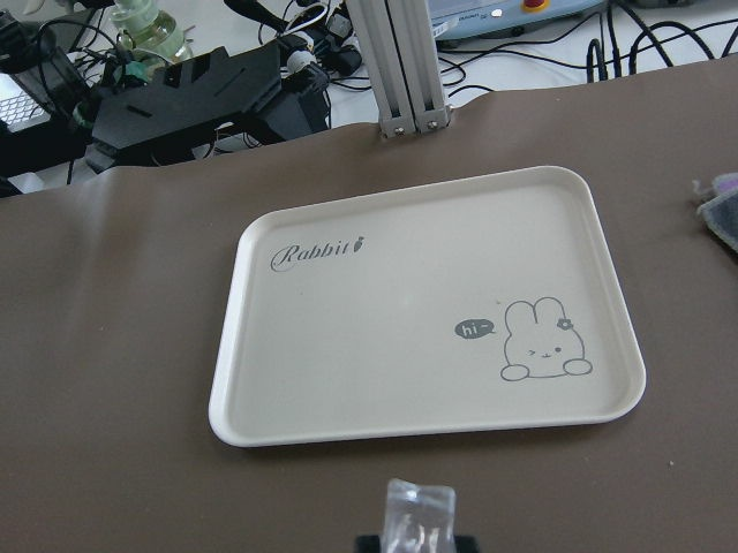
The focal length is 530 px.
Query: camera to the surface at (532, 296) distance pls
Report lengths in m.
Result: 0.368 metres
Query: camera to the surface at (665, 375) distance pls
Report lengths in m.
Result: 0.318 metres
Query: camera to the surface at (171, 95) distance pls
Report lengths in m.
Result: 0.611 metres
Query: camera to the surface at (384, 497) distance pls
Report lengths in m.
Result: 0.322 metres
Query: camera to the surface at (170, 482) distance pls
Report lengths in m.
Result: 0.364 metres
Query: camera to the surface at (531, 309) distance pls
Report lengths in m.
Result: 0.363 metres
